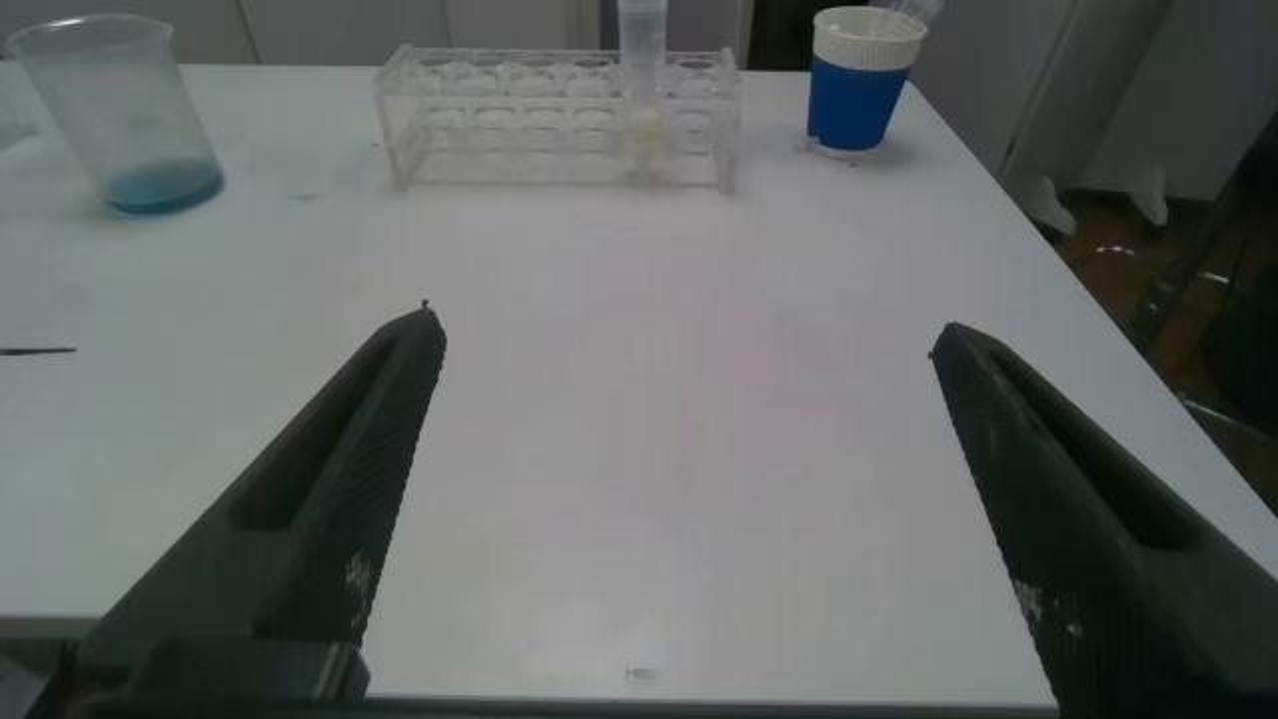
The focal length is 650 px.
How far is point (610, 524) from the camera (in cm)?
25.7
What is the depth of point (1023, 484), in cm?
9.3
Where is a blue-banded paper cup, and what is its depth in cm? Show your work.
Pixel: (867, 40)
Edges: (811, 79), (900, 86)
Span in the image = √((900 - 811)² + (86 - 79)²) = 89 px
Actual span ≈ 6.2 cm
Distance from the camera = focal length · actual span / span in the image = 650 · 6.2 / 89 = 45.3 cm
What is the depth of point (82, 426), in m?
0.29
